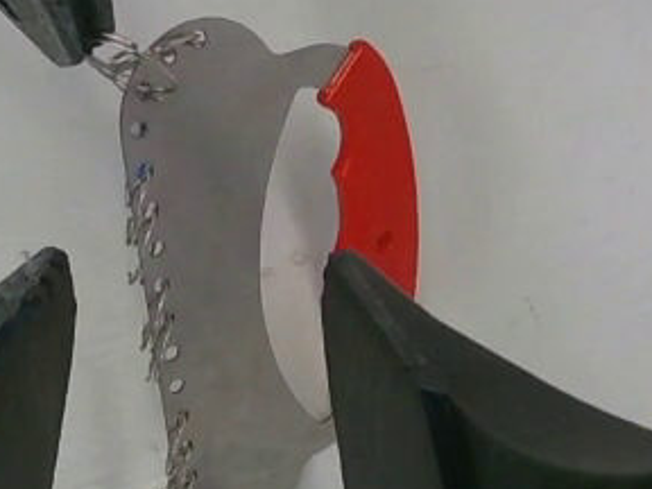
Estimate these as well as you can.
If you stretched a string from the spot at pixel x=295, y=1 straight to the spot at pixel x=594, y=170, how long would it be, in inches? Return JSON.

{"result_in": 5.0}

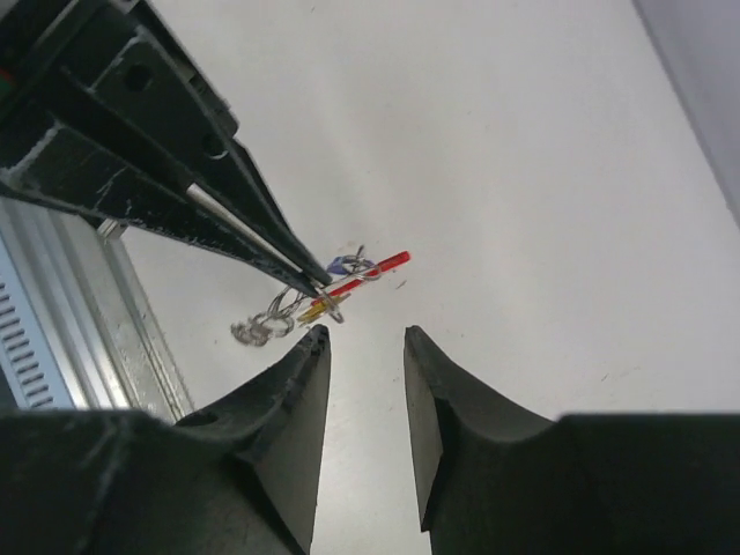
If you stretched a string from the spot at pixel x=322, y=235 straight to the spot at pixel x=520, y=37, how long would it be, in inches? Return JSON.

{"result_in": 14.2}

